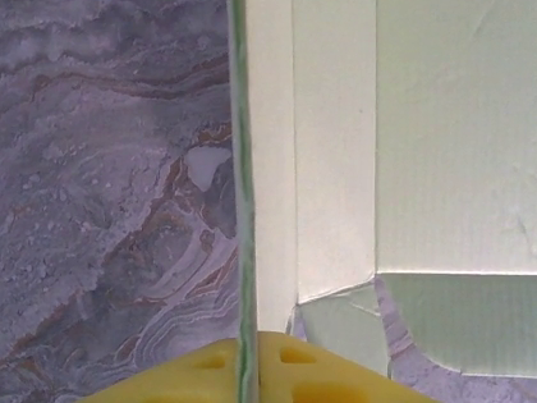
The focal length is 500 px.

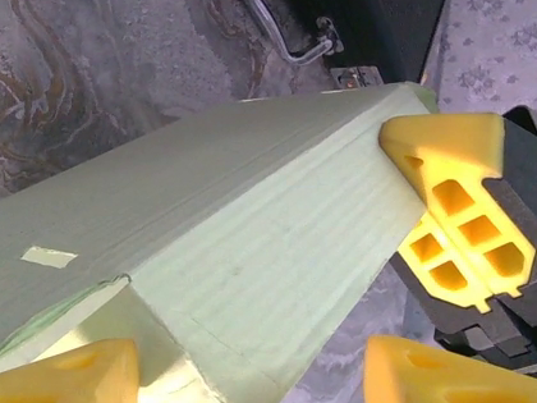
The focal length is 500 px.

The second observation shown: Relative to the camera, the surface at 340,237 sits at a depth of 5.3 in.
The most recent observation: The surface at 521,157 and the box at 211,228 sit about 4.2 in from each other.
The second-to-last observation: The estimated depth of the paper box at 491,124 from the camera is 7.7 in.
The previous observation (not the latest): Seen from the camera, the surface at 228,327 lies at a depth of 8.9 in.
